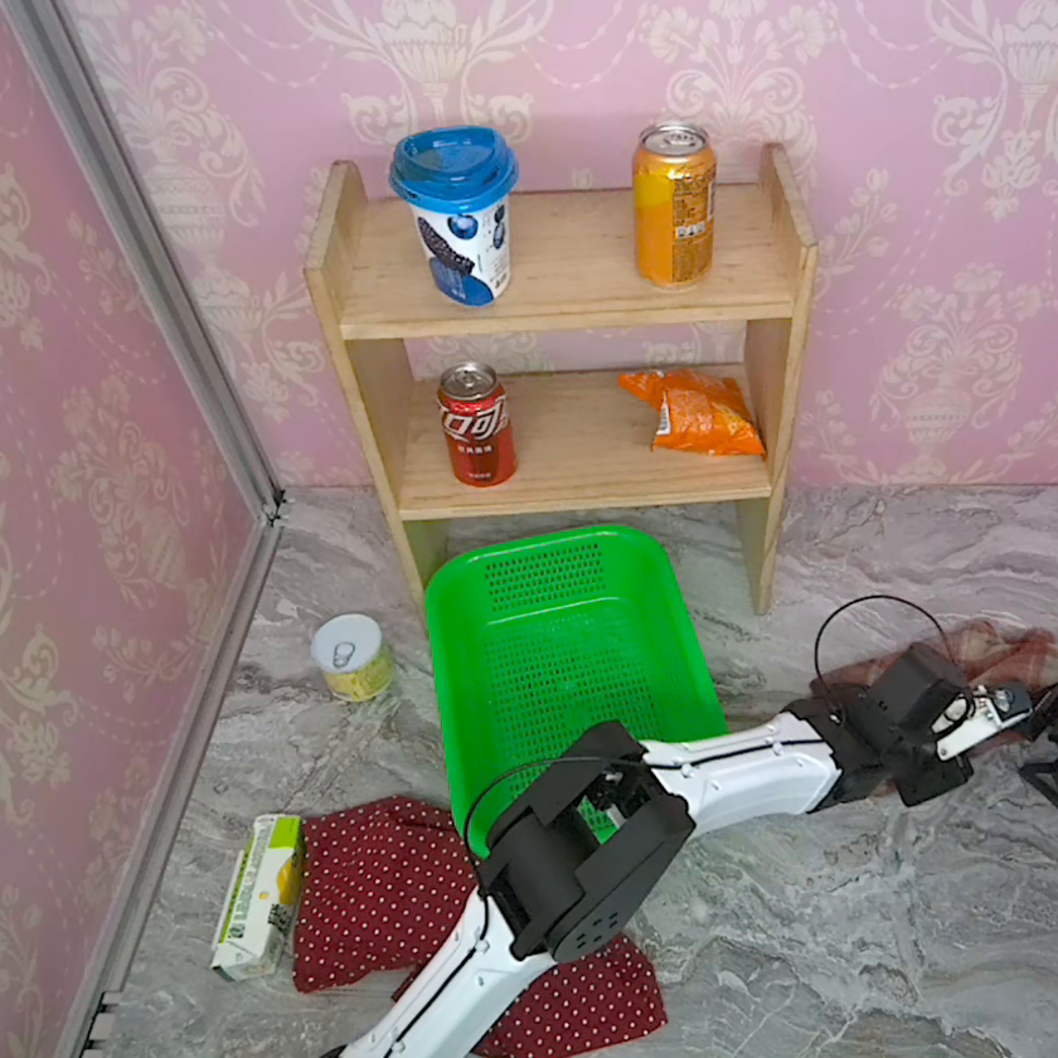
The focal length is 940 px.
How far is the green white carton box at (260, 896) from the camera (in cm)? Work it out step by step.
Opposite edges: (246, 982), (274, 811)
True size: about 15.0 cm
Size in pixels = sqrt((274 - 246)^2 + (982 - 811)^2) = 173 px
Distance from the camera = focal length * true size / size in pixels = 940 * 15.0 / 173 = 81.5 cm
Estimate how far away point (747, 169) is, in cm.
91.0
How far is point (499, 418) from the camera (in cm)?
87.4
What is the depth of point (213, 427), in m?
1.130
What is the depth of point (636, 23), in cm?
82.5
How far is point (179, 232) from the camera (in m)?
0.985
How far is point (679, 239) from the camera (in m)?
0.742
